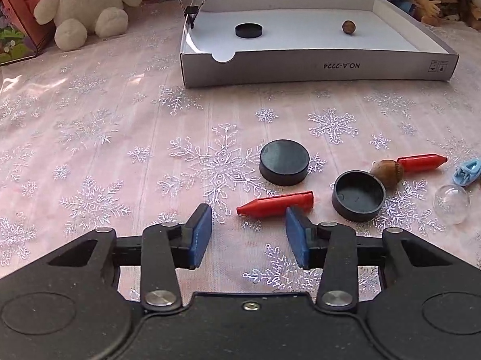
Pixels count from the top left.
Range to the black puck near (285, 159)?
19.8 cm

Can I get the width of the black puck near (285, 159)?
3.2 cm

